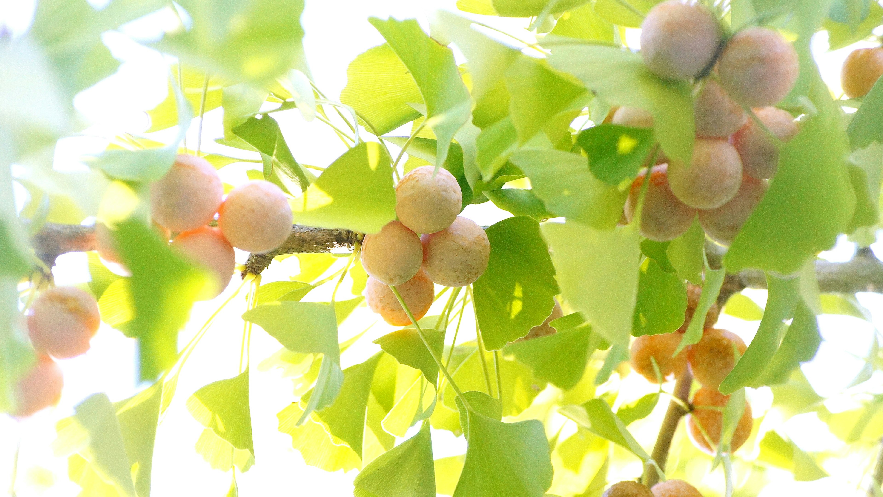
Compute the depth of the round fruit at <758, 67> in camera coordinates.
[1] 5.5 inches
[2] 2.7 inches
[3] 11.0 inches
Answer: [3]
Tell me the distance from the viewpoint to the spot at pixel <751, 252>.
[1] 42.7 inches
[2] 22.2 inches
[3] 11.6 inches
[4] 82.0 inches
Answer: [3]
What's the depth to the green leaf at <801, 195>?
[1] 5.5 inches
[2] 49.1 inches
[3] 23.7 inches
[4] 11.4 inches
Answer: [4]
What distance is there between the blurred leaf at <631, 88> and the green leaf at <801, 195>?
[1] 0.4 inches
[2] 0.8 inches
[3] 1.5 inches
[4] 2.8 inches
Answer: [4]
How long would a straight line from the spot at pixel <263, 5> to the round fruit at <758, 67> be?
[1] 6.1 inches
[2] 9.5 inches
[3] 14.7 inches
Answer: [1]
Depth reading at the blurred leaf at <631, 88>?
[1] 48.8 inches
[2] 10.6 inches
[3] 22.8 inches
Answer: [2]
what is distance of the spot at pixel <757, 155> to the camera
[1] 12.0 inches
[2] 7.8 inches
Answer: [1]
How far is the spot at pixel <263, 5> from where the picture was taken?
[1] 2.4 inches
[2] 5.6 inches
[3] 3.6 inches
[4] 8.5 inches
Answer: [4]
